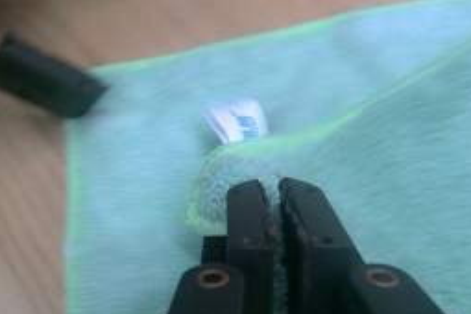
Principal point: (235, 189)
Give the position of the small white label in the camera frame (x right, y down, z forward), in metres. (0.001, -0.028, 0.165)
